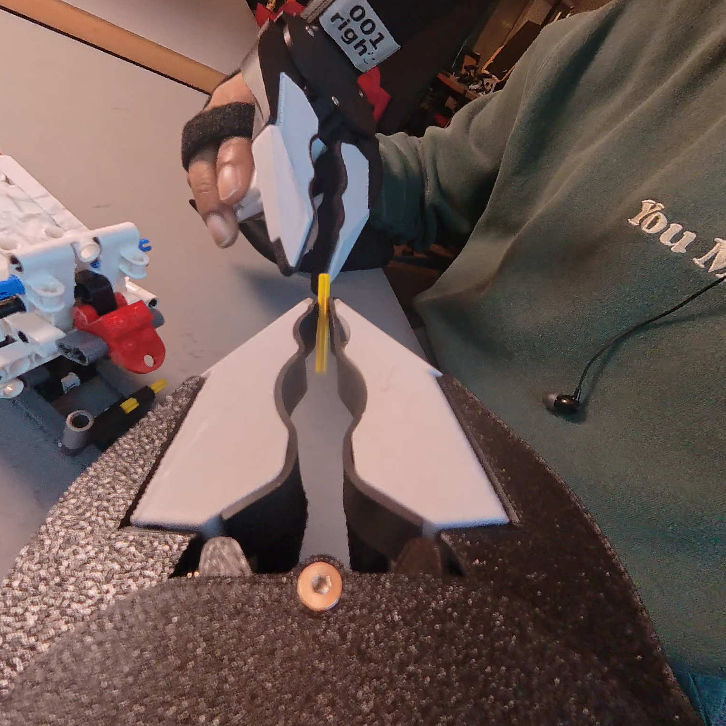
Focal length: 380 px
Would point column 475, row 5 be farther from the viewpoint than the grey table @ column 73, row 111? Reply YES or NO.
YES

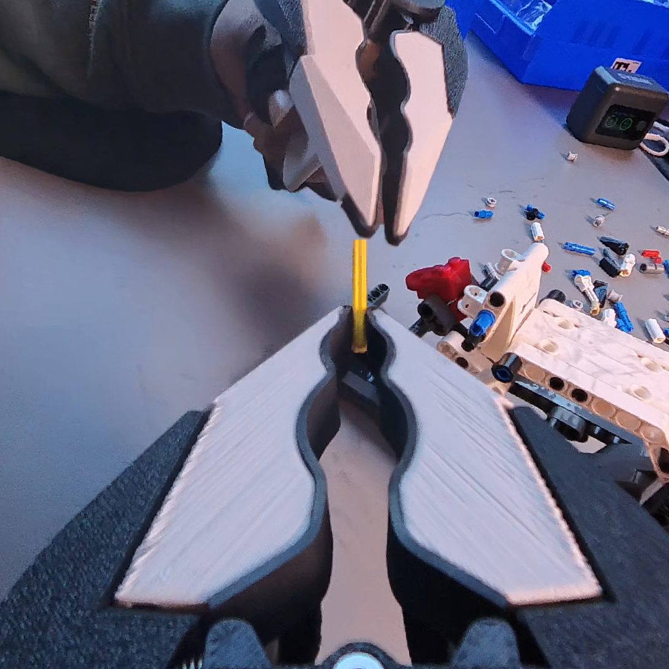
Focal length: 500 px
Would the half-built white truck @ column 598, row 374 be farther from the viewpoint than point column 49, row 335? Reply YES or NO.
NO

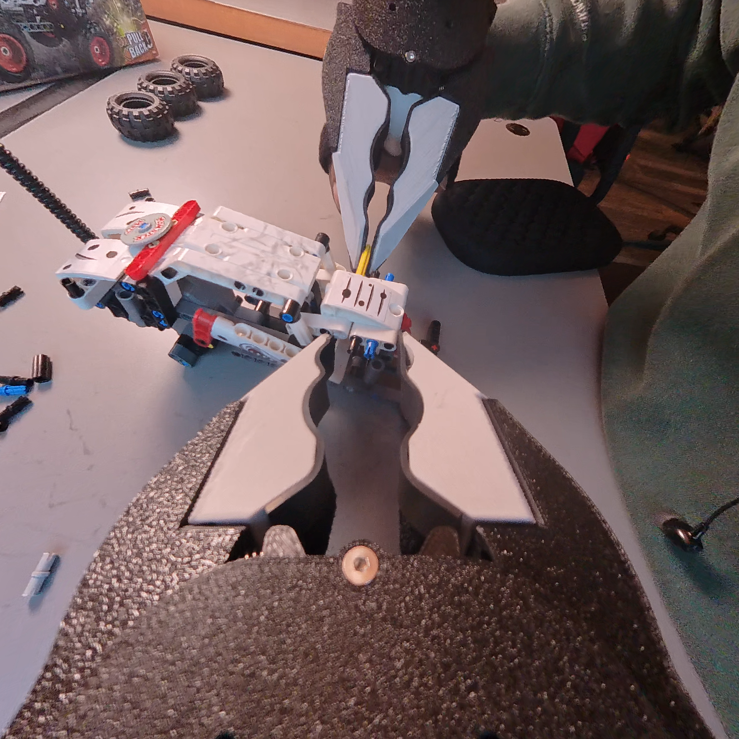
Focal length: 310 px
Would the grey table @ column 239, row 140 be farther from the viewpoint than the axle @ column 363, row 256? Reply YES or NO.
YES

